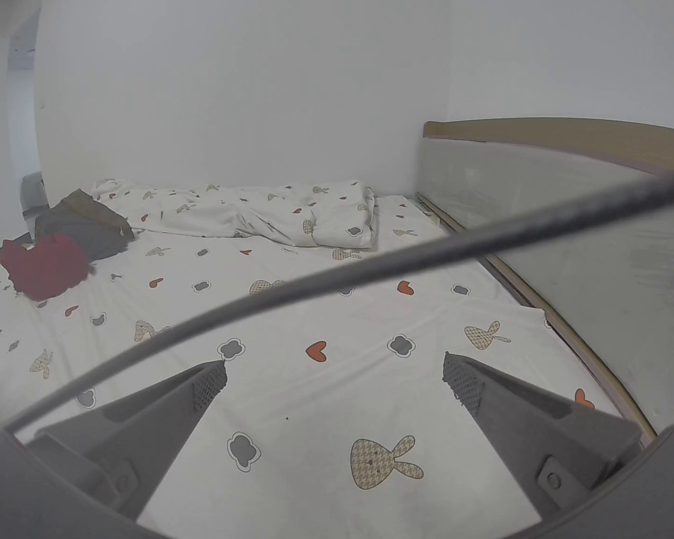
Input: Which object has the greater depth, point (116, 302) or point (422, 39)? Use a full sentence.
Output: Comparing point (116, 302) with point (422, 39), the object at greater depth is point (422, 39).
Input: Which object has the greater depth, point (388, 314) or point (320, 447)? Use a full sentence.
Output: Comparing point (388, 314) with point (320, 447), the object at greater depth is point (388, 314).
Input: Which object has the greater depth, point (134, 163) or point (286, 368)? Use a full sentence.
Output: Comparing point (134, 163) with point (286, 368), the object at greater depth is point (134, 163).
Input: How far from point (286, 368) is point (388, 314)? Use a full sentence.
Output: Going straight from point (388, 314) to point (286, 368) covers 217 millimetres.
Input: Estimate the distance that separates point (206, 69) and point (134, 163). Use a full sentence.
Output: Going straight from point (206, 69) to point (134, 163) covers 744 millimetres.
